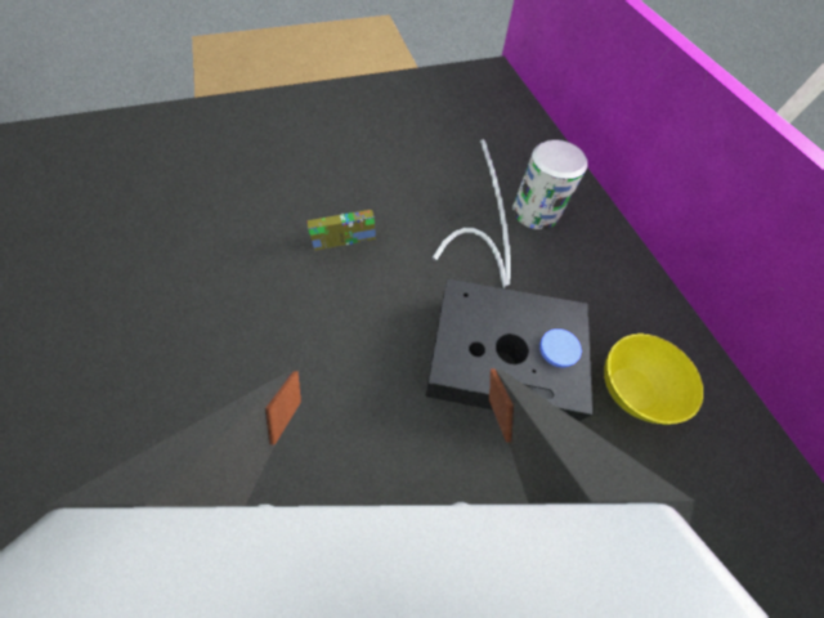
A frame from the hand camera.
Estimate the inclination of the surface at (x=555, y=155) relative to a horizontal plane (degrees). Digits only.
0
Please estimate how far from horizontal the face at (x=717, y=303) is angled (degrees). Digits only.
90
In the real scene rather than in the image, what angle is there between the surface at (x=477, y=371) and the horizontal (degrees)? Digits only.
0
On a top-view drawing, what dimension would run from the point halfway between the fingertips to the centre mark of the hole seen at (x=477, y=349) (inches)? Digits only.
5.9
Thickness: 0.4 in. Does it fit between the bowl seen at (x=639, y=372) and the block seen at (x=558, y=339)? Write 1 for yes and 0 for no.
1
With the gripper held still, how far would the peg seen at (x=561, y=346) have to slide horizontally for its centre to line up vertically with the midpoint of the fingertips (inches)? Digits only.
8.7
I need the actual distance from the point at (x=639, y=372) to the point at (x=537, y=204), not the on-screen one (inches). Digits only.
10.4
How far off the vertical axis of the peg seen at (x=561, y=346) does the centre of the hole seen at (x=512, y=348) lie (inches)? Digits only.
2.1
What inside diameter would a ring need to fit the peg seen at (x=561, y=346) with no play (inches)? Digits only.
1.7
